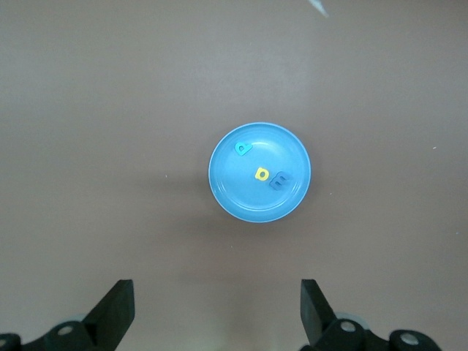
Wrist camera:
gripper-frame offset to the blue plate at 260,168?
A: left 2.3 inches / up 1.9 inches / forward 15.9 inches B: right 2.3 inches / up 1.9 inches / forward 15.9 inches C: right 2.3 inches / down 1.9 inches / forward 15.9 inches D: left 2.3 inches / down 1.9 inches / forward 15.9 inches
B

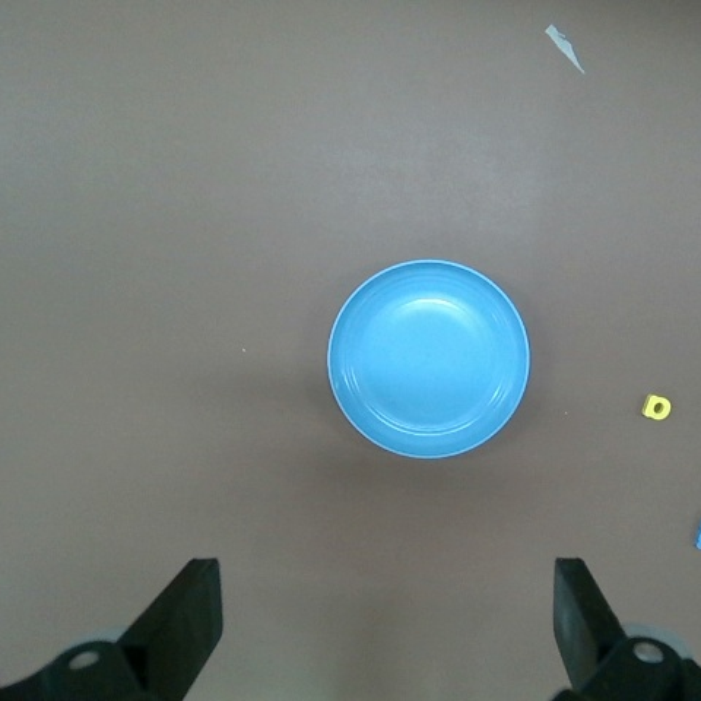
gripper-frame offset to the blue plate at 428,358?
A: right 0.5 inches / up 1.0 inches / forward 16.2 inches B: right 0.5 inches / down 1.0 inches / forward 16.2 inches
A

